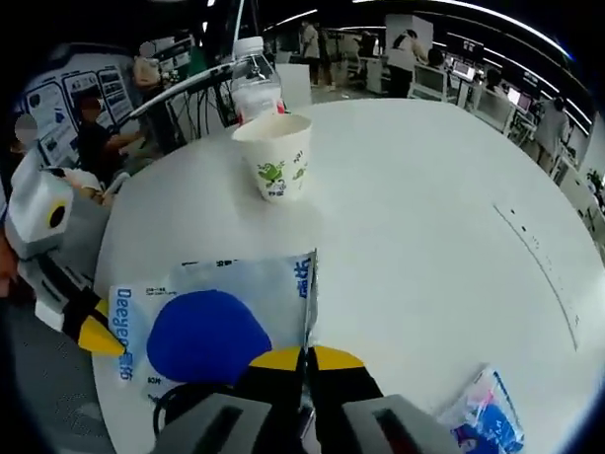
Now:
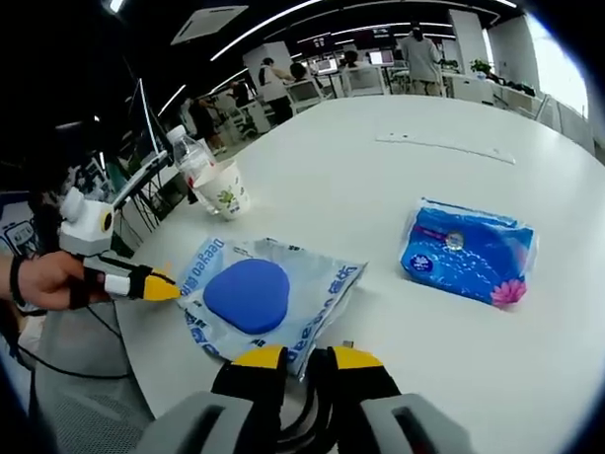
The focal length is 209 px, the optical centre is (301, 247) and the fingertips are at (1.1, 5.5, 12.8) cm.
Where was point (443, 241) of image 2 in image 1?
[460, 442]
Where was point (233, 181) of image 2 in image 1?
[293, 155]
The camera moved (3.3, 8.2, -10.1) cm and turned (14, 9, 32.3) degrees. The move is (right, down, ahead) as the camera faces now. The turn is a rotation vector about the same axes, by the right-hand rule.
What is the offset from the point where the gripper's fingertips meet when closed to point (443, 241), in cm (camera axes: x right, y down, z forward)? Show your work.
In image 1: (460, 442)
Lens distortion: too large to triangulate
Depth ~ 16.3 cm
Right of the camera ~ 13.3 cm
Down from the camera ~ -0.6 cm
Offset = (right, down, depth) - fingertips = (13.3, -0.6, 16.3) - (1.1, 5.5, 12.8) = (12.2, -6.1, 3.5) cm
Between the fingers? no
